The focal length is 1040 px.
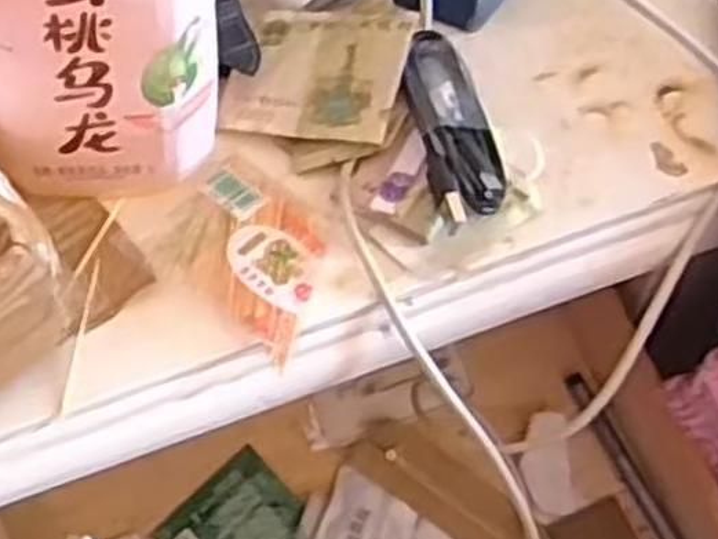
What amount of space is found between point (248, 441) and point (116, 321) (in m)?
0.203

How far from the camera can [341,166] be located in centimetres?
41.0

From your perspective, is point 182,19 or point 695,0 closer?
point 182,19

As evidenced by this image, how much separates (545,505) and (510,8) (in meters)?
0.261

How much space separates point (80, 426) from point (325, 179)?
0.134 m

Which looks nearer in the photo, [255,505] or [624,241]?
[624,241]

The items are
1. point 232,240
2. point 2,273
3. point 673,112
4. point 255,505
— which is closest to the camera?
point 2,273

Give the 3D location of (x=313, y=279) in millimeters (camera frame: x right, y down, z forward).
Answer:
(-17, 4, 386)

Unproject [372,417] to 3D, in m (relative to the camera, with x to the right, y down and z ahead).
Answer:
(0.006, 0.078, 0.563)

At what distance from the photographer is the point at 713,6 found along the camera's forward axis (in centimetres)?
46.8

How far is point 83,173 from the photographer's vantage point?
37.1 cm

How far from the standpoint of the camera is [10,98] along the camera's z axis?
1.117 feet

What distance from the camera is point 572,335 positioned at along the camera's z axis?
57.3 cm

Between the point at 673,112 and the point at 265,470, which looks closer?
the point at 673,112

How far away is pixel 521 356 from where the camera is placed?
579 millimetres

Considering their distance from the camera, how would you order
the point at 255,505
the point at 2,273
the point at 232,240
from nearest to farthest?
the point at 2,273 < the point at 232,240 < the point at 255,505

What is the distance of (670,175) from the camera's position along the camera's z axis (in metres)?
0.426

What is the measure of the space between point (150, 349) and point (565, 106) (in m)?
0.201

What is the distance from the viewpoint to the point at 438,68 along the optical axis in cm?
41.9

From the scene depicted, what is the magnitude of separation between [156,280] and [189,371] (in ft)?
0.118

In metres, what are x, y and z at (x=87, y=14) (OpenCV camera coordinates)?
(-0.083, -0.078, 0.309)

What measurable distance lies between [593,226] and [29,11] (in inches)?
8.93

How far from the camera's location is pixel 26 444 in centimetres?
35.2
